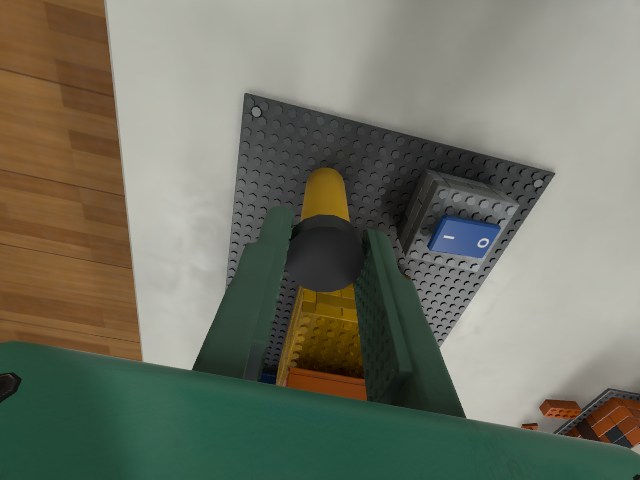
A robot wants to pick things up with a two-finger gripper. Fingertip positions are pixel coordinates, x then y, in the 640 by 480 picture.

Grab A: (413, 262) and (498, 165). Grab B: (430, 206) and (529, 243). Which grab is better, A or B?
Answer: A

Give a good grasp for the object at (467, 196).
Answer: [[422, 263], [482, 161]]

